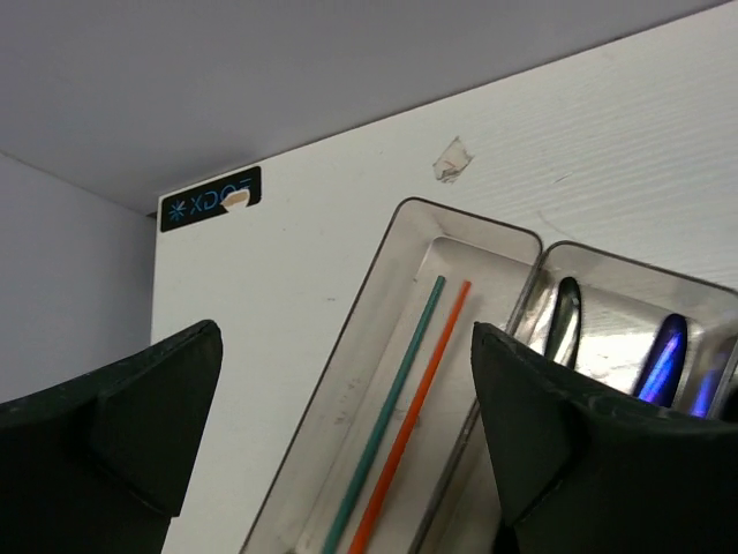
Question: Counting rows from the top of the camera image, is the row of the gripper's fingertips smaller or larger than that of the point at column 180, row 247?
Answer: larger

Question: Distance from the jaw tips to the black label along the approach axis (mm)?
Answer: 217 mm

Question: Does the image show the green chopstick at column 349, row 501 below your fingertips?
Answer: yes

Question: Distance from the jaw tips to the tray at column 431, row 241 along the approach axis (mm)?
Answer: 123 mm

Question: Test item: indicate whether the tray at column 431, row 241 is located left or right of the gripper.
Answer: right

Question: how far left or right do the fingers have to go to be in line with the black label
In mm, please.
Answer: 138 mm left

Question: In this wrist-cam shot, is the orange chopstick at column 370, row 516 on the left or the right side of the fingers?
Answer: right

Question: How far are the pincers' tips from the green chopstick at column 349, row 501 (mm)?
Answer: 169 mm

